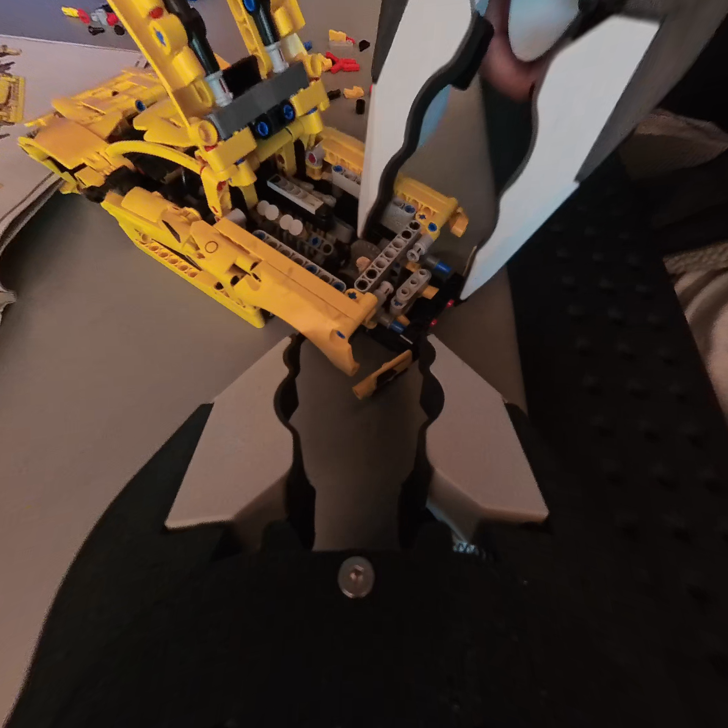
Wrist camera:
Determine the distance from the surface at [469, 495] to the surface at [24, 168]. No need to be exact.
About 13 in, straight-line.
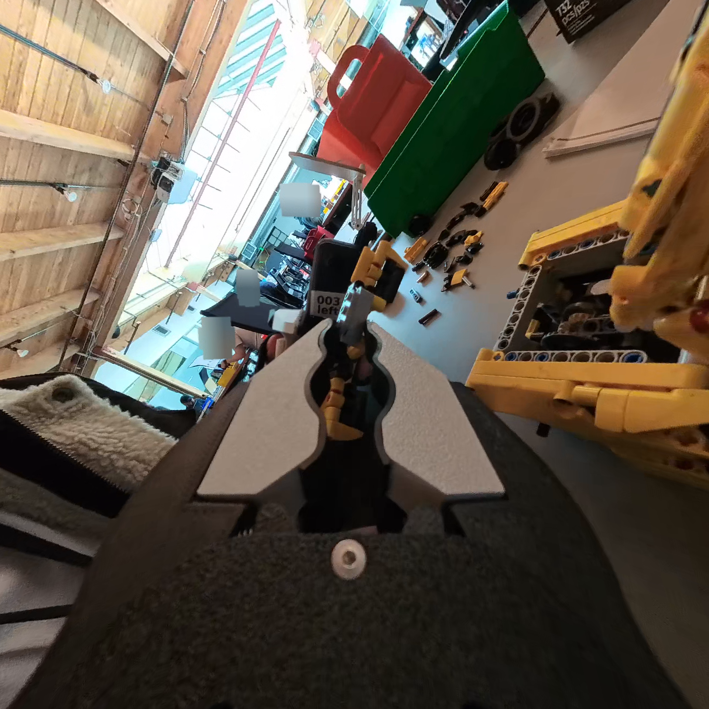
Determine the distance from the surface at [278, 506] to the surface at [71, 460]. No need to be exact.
About 11 in, straight-line.
